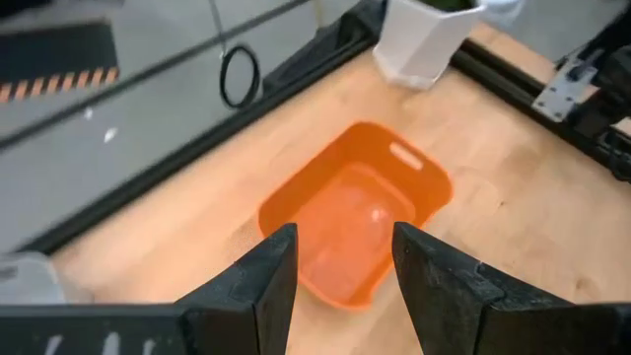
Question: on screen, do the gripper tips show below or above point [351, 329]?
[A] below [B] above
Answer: [B] above

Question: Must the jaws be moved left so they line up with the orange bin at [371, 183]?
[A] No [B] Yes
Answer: [A] No

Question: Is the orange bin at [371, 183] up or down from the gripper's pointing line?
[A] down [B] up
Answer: [A] down

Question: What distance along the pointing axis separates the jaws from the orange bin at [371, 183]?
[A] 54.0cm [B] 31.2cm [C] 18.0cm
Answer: [B] 31.2cm

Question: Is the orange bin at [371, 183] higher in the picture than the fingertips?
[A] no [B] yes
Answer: [B] yes

